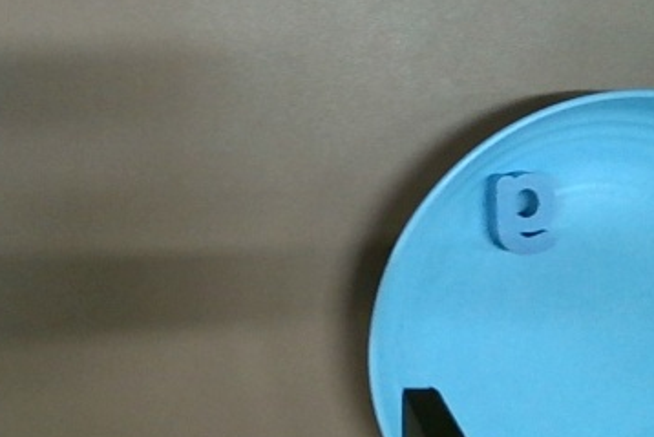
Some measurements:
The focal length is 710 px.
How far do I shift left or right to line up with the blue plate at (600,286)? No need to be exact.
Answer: The left/right gap between the gripper fingers and the blue plate at (600,286) measures 16 cm right.
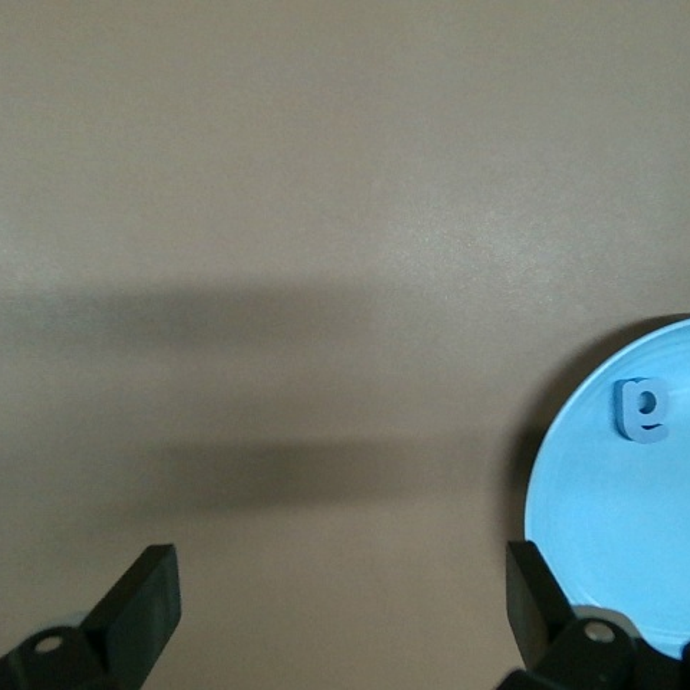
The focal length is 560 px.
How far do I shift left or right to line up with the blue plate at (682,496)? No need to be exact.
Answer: The left/right gap between the gripper fingers and the blue plate at (682,496) measures 17 cm right.
